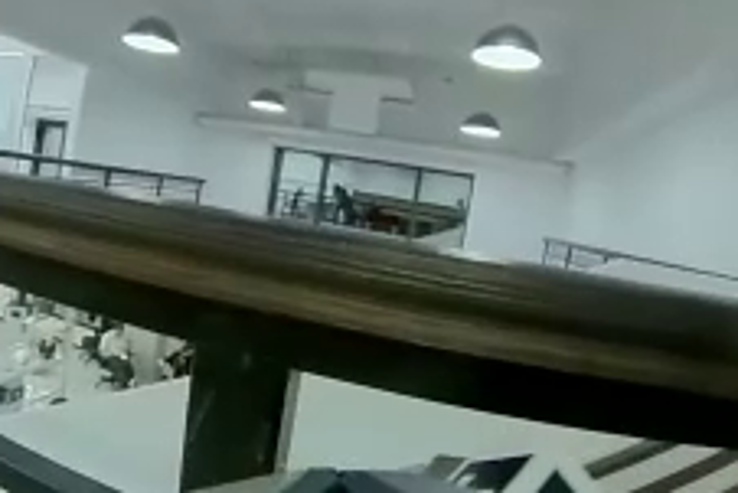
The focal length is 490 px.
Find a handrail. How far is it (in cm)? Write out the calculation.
Location: (386, 298)
Edges: (304, 371), (331, 230)
Size in the image = sqrt((331 - 304)^2 + (371 - 230)^2) = 144 px
Actual size ≈ 7.7 cm
Depth = focal length * actual size / size in the image = 490 * 7.7 / 144 = 26.2 cm
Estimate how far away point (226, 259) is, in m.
0.265
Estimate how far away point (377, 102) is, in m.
6.231
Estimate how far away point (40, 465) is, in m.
0.360
